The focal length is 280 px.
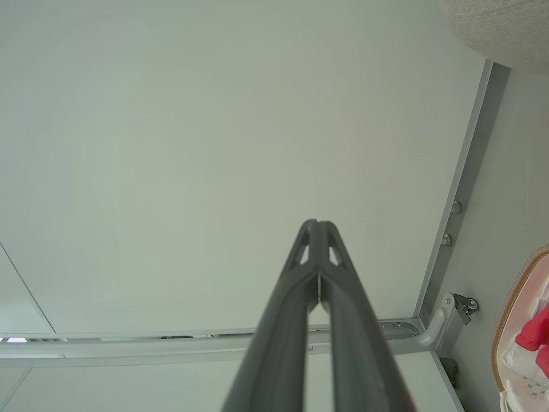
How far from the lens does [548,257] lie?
329 mm

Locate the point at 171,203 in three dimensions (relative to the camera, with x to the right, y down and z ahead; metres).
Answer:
(-0.239, -0.006, 0.693)

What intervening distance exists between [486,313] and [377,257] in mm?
296

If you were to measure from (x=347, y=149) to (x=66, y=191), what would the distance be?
0.644 m

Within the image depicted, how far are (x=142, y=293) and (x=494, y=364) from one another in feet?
2.749

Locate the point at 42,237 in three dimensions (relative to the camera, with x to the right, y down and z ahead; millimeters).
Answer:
(-567, 76, 737)

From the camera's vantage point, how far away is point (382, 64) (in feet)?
1.764

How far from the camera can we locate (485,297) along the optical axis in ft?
2.064

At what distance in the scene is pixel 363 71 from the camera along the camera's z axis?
0.546 metres

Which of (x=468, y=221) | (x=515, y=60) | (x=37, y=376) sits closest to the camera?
(x=515, y=60)

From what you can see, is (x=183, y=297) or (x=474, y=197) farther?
(x=183, y=297)

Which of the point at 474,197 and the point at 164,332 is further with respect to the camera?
the point at 164,332

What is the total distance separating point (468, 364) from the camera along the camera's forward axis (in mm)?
691

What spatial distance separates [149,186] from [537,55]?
69.3 centimetres

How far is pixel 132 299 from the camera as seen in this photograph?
0.835 meters

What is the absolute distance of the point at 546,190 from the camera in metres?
0.457

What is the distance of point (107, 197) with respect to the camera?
686 mm

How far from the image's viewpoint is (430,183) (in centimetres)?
65.2

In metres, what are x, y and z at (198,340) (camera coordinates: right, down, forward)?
(-0.221, 0.397, 0.853)

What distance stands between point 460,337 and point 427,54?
74.9 cm

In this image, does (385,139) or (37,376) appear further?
(37,376)

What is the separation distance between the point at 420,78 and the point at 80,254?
0.908 m

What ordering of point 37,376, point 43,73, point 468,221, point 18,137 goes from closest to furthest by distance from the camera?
1. point 43,73
2. point 18,137
3. point 468,221
4. point 37,376
